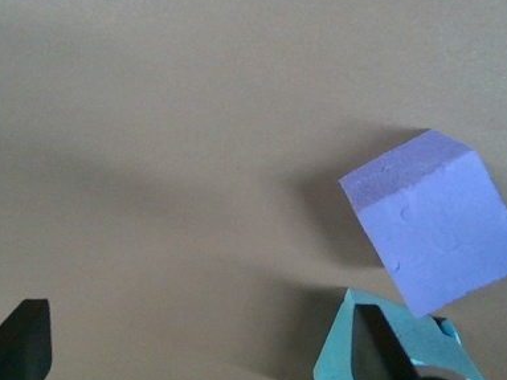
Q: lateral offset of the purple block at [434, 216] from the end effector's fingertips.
right 9.9 centimeters
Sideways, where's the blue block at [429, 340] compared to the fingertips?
right 11.0 centimeters
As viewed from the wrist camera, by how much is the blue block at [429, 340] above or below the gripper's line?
down 5.1 centimeters
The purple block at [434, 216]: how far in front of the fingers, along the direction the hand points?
approx. 6.4 centimeters
